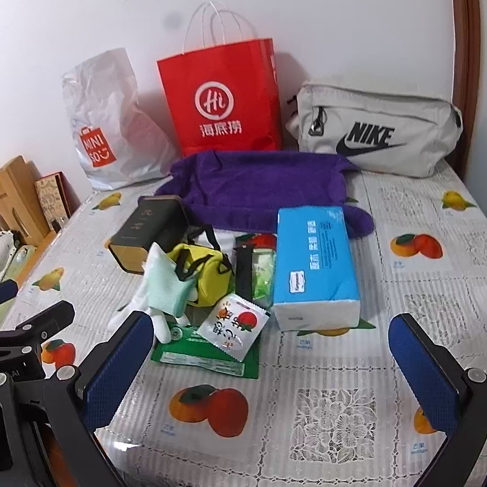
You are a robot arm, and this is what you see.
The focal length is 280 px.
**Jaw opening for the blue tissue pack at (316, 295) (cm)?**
8.4 cm

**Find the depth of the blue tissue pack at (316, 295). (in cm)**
26.4 cm

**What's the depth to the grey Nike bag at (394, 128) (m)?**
0.471 m

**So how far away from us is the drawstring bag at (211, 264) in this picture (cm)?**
30.9 cm

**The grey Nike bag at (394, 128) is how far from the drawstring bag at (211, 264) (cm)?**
42.1 cm

